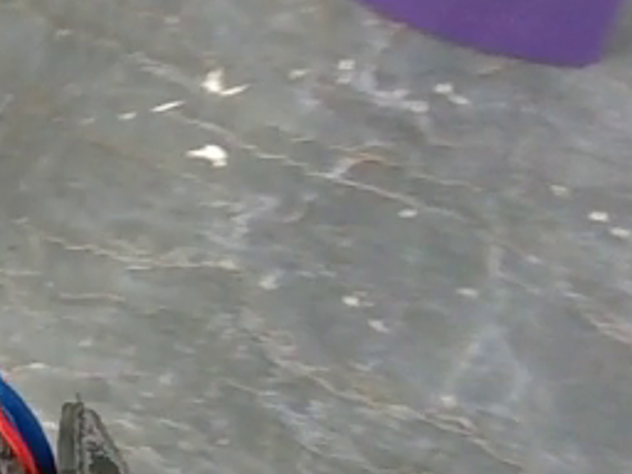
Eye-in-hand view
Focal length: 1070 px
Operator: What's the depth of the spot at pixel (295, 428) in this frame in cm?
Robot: 32.9
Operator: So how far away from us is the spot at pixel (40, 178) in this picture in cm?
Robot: 34.7
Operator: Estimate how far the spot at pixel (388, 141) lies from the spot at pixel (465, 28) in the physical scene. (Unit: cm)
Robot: 4.1
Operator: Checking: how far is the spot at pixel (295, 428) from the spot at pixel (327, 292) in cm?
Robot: 4.3
